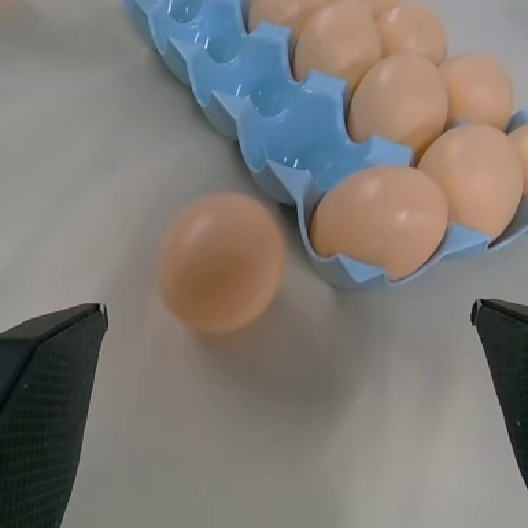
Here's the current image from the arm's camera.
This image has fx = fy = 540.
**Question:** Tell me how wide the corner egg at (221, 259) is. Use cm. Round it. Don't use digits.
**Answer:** Four centimetres.

